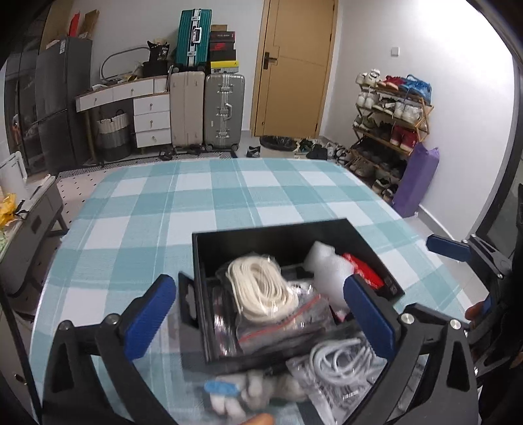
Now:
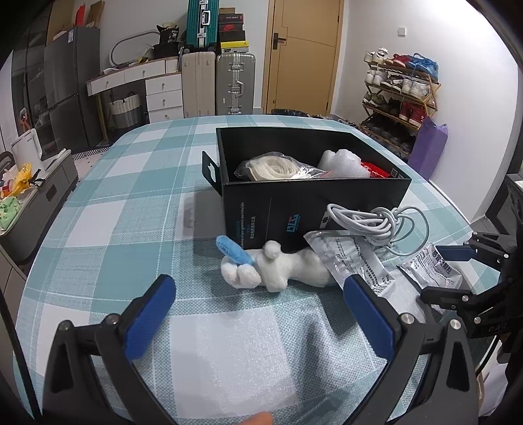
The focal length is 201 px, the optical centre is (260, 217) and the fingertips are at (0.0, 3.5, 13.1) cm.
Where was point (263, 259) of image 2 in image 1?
[247, 396]
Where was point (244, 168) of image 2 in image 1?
[226, 278]
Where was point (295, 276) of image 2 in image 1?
[276, 395]
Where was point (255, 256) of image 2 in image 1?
[240, 388]
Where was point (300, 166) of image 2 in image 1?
[286, 281]
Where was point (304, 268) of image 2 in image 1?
[284, 392]
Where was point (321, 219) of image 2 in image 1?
[305, 344]
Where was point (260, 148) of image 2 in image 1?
[243, 248]
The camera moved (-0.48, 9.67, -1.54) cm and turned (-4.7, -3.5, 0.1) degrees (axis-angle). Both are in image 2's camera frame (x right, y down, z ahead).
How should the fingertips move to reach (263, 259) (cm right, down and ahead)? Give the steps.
Match in image 1: (247, 396)
Lens distortion: too large to triangulate
Estimated depth ≈ 13.2 cm
Right of the camera = (x - centre x) · depth / focal length = (263 - 260) · 13.2 / 201 = 0.2 cm
Down from the camera = (y - centre y) · depth / focal length = (259 - 217) · 13.2 / 201 = 2.8 cm
Offset = (right, down, depth) - fingertips = (0.2, 2.8, 13.2) - (0.0, 3.5, 13.1) = (0.2, -0.7, 0.1) cm
If I closed now, would that point be between the fingertips? yes
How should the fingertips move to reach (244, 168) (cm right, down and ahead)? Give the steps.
Match in image 1: (226, 278)
Lens distortion: small
With the camera's turn undone = (226, 278) rotated by (4.7, 3.5, -0.1) degrees = (239, 260)
Disparity in y = 260 - 168 = 92 px
Pixels from centre = 260 - 217 = 43 px
Depth = (focal length · move down - pixels from centre · move ahead) / disparity = (201 · 9.67 - 43 · (-1.54)) / 92 = (1943.67 - (-66.22)) / 92 = 2009.89 / 92 = 21.8 cm
Right of the camera ≈ -1.7 cm
Down from the camera ≈ -5.5 cm
Offset = (right, down, depth) - fingertips = (-1.7, -5.5, 21.8) - (0.0, 3.5, 13.1) = (-1.7, -9.0, 8.7) cm
If I closed now, would that point be between the fingertips? no
